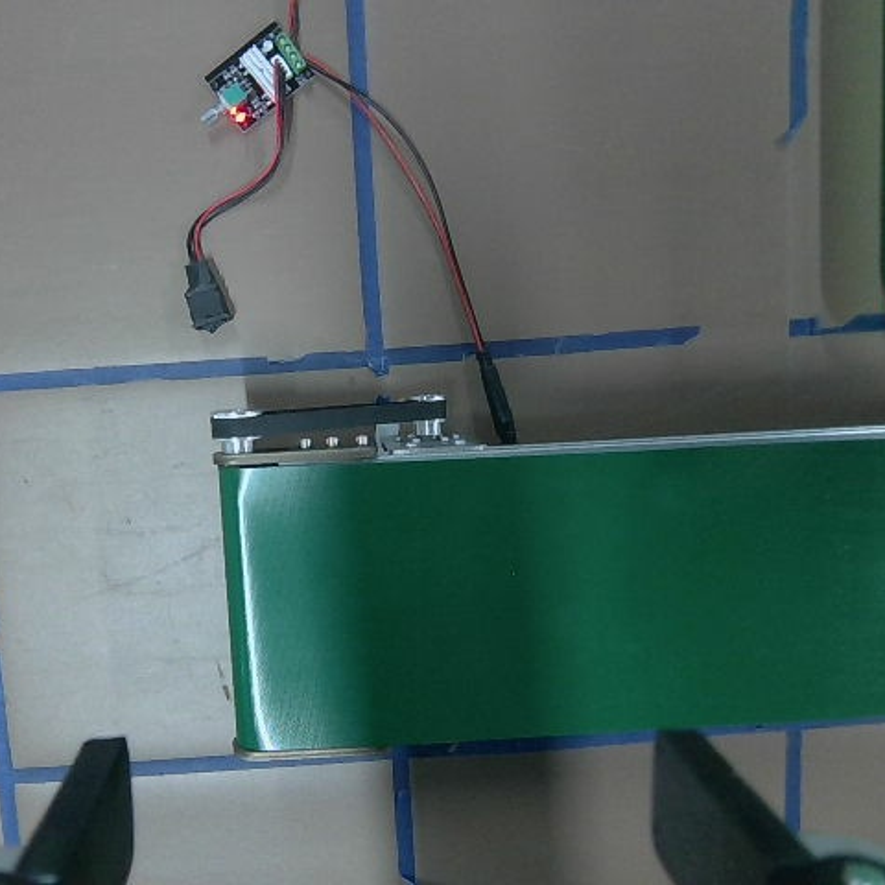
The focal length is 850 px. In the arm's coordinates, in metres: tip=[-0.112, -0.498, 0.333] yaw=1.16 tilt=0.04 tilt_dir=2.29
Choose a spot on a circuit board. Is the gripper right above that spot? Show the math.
Circuit board: at (242, 83)
Spot straight below the gripper: (339, 517)
Error right in the picture ≈ -0.046 m
Error up in the picture ≈ 0.230 m
Picture right, in the arm's axes = (cos(yaw), sin(yaw)) = (cos(1.16), sin(1.16)) = (0.399, 0.917)
Picture up, in the arm's axes = (-sin(yaw), cos(yaw)) = (-0.917, 0.399)
Move = error right · picture right + error up · picture up = -0.046 · (0.399, 0.917) + 0.230 · (-0.917, 0.399) = (-0.229, 0.050) m
New position = tip + move = (-0.112, -0.498) + (-0.229, 0.050) = (-0.341, -0.448) m
Distance to move = √((-0.229)² + 0.050²) = 0.234 m
Lined up (within 0.02 m)? 0.234 ≥ 0.02, so no
